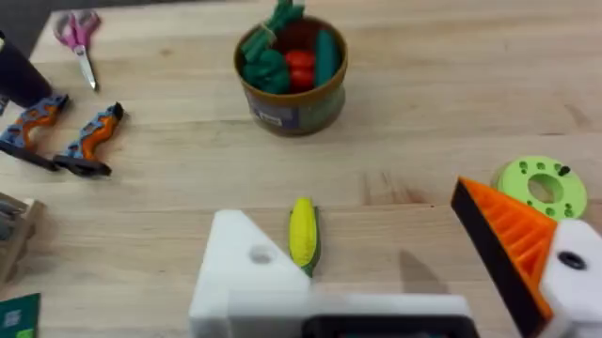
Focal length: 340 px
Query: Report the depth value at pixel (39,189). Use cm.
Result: about 47.7 centimetres
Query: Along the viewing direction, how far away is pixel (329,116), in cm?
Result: about 46.3 centimetres
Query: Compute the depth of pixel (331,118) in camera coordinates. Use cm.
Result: about 48.9 centimetres
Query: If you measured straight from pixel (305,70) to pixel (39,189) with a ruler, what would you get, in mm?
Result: about 404 millimetres
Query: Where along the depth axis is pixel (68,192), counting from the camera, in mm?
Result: about 470 millimetres
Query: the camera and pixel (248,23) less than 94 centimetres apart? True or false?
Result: true
